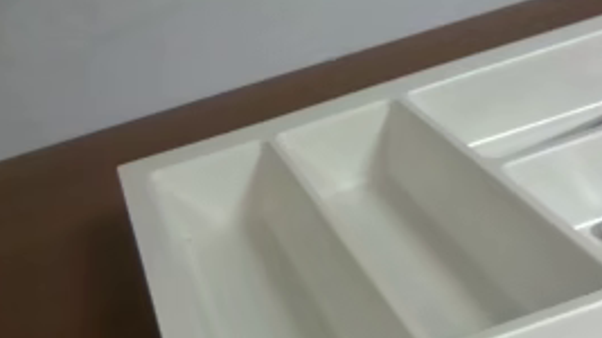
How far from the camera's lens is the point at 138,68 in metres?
0.593

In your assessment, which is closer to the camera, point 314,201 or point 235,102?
point 314,201

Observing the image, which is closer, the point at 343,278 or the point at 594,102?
the point at 343,278

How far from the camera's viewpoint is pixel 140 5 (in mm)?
573

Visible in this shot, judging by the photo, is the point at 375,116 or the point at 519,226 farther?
the point at 375,116

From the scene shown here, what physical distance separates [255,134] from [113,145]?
18.0 cm

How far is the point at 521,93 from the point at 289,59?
221mm

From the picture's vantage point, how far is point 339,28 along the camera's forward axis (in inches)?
25.19

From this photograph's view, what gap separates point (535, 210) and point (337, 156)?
14.5 cm

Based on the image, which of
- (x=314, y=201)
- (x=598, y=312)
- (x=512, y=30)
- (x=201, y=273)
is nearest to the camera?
(x=598, y=312)

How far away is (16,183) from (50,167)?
29 mm

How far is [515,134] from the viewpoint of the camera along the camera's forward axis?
0.484 metres

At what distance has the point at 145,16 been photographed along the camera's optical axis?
57.7 centimetres

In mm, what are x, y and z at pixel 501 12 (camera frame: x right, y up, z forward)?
(173, 138, 677)

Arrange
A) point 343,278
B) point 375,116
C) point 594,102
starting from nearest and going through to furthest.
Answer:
1. point 343,278
2. point 375,116
3. point 594,102

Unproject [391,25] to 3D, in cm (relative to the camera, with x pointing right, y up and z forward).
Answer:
(7.5, 12.4, 65.6)

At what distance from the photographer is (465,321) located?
353 mm

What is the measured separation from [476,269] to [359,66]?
28.6 centimetres

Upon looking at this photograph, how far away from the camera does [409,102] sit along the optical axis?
17.49 inches

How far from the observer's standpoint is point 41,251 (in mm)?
458

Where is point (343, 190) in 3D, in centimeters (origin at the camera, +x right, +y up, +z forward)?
(2.4, -1.3, 46.3)

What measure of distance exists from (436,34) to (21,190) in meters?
0.373

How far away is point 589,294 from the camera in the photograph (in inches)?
12.19
